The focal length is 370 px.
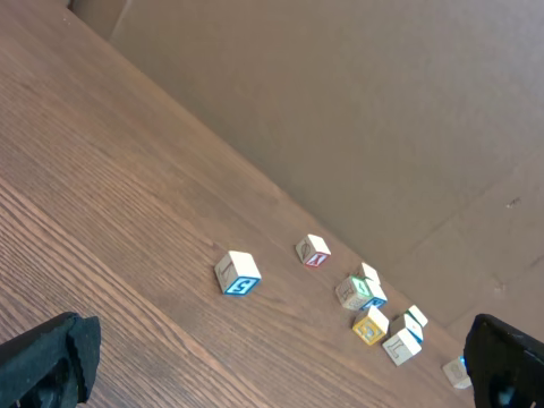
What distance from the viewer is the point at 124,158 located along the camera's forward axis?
41.6cm

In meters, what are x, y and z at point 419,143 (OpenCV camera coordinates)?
(0.230, -0.094, 0.574)

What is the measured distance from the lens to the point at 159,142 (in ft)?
1.62

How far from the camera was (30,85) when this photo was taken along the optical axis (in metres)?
0.40

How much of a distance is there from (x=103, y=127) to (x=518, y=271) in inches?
25.65

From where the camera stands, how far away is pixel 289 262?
47.7cm

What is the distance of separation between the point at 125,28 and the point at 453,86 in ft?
1.85

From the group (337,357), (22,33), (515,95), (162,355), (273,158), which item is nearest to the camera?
(162,355)

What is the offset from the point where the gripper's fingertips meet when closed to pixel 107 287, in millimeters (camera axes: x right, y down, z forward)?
(-124, 30, 184)

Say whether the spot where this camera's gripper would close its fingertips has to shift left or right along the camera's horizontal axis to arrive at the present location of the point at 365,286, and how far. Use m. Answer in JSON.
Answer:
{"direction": "right", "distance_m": 0.127}

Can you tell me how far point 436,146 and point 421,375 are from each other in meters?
0.33

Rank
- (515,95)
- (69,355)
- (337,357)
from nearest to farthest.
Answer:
1. (69,355)
2. (337,357)
3. (515,95)

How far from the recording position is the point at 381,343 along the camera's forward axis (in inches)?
18.48

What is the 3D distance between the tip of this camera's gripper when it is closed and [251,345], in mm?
252

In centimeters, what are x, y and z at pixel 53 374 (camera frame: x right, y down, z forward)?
(-4.8, 3.7, 7.9)

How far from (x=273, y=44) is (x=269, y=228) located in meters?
0.30

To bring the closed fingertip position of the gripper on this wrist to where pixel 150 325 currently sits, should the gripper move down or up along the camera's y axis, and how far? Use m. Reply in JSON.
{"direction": "down", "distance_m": 0.059}

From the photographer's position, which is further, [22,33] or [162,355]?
[22,33]

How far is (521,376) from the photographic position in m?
0.07

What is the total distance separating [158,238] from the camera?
355 millimetres

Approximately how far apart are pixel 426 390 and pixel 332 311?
0.507 ft

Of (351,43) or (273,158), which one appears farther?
(273,158)

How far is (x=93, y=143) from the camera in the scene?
1.315 feet

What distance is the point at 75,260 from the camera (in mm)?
279

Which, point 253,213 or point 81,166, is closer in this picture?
point 81,166

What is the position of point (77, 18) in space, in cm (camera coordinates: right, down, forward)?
(-33.5, -31.9, 62.6)

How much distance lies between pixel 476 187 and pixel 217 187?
0.40m
